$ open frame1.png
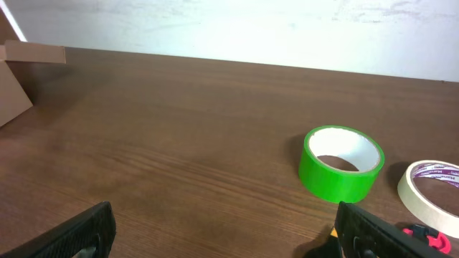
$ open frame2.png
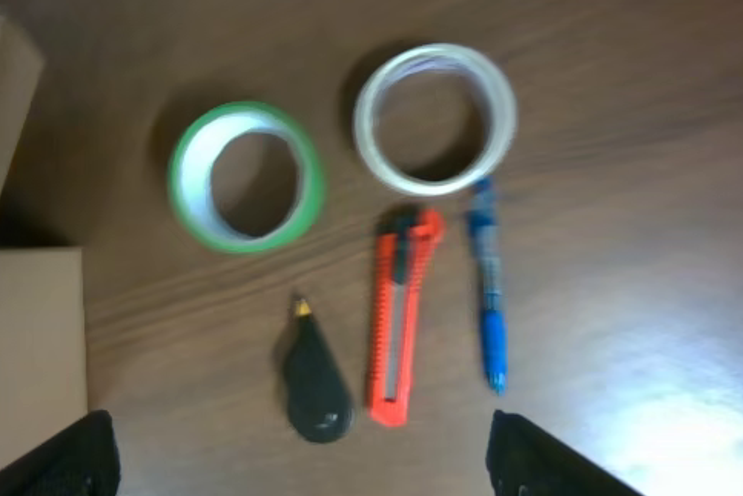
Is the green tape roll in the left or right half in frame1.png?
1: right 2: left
1
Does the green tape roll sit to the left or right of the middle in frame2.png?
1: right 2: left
2
